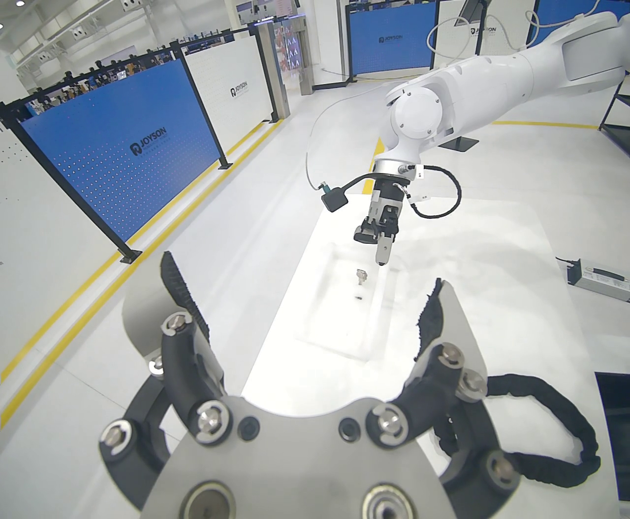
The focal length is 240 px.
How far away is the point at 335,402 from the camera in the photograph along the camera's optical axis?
404mm

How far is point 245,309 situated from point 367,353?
99.4 centimetres

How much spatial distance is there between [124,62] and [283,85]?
248.0 cm

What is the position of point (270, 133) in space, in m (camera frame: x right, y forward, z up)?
(-0.435, 3.297, 1.842)

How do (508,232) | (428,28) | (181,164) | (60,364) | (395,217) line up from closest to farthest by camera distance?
(395,217) → (508,232) → (60,364) → (181,164) → (428,28)

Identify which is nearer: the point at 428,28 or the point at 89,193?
the point at 89,193

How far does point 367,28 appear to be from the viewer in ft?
12.412

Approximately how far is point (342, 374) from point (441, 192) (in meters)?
1.776

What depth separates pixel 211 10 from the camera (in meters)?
3.981

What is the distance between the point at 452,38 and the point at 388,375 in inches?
213.33

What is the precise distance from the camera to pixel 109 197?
168.1 centimetres

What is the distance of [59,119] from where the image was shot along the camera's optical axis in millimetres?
1311

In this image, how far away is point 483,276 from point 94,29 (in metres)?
6.590

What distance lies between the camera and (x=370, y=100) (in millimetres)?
3437

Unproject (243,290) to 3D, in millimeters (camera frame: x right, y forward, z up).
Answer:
(-356, 1440, -165)

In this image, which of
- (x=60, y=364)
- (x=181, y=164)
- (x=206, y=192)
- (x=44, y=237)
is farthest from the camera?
(x=206, y=192)

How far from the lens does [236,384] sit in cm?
106.1

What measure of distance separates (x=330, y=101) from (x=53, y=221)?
3.964m

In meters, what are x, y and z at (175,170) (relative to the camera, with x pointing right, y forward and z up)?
(-1.187, 2.183, 0.879)

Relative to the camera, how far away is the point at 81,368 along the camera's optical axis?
4.179ft

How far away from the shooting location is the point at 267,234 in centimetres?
176.0

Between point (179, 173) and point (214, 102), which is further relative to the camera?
point (214, 102)

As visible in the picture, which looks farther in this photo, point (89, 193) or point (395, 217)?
point (89, 193)
